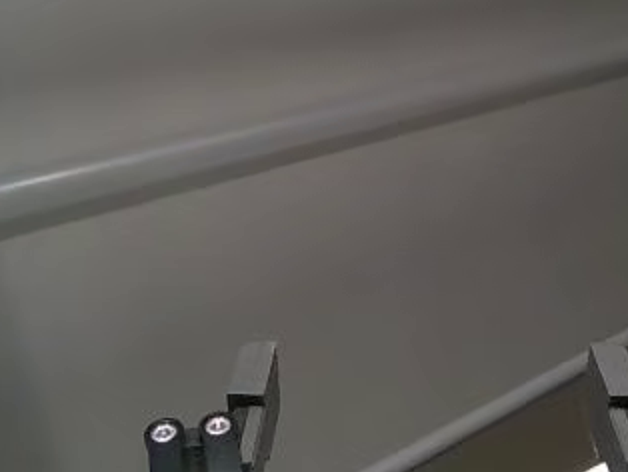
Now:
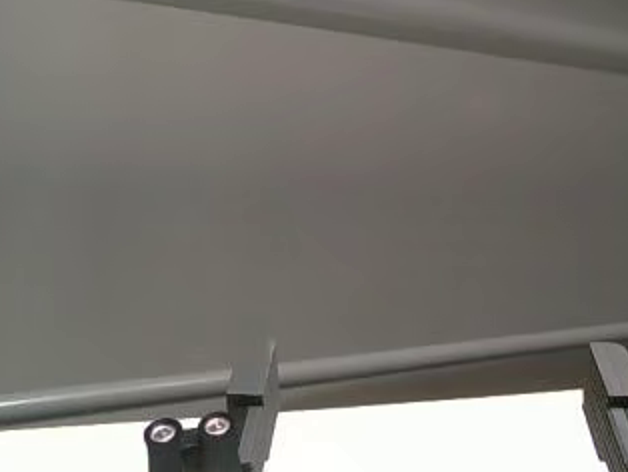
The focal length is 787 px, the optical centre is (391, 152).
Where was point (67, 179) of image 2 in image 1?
[116, 358]
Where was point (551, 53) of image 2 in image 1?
[522, 93]
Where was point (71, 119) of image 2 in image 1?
[101, 303]
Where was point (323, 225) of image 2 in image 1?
[363, 310]
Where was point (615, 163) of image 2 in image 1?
[616, 147]
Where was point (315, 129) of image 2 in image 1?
[327, 226]
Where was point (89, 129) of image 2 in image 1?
[121, 306]
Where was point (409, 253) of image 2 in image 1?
[451, 304]
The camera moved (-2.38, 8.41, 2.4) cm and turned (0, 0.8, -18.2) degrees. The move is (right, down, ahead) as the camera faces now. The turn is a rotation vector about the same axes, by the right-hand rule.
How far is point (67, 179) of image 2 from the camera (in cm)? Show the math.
Same point in image 1: (116, 358)
Lens distortion: small
With the camera's turn undone = (116, 358) rotated by (0, -0.8, 18.2) degrees = (53, 261)
Parallax in y = 261 - 179 = 82 px
Pixels from centre = 261 - 152 = 109 px
Depth = (focal length · move down - pixels from centre · move ahead) / parallax = (787 · 8.41 - 109 · 2.4) / 82 = (6618.67 - 261.6) / 82 = 6357.07 / 82 = 77.5 cm
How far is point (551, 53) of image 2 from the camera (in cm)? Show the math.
Same point in image 1: (522, 93)
Lens distortion: small
With the camera's turn undone = (522, 93) rotated by (0, -0.8, 18.2) degrees = (523, 135)
Parallax in y = 135 - 53 = 82 px
Pixels from centre = 135 - 152 = -17 px
Depth = (focal length · move down - pixels from centre · move ahead) / parallax = (787 · 8.41 - (-17) · 2.4) / 82 = (6618.67 - (-40.8)) / 82 = 6659.47 / 82 = 81.2 cm
